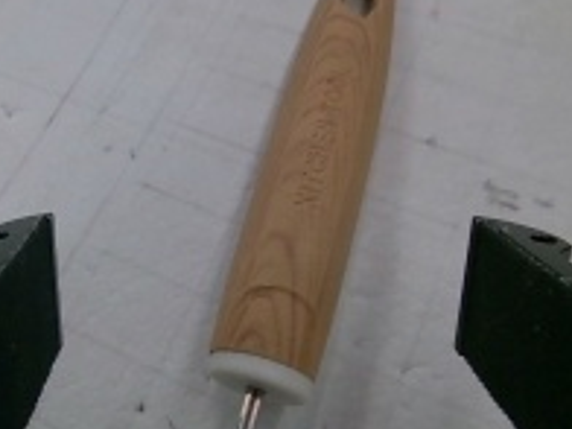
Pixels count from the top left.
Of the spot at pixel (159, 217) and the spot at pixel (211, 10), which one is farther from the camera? spot at pixel (211, 10)
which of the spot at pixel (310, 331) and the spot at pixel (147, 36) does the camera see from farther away spot at pixel (147, 36)
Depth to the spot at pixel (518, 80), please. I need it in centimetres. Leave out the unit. 17.3
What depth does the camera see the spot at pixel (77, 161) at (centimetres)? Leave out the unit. 15.6
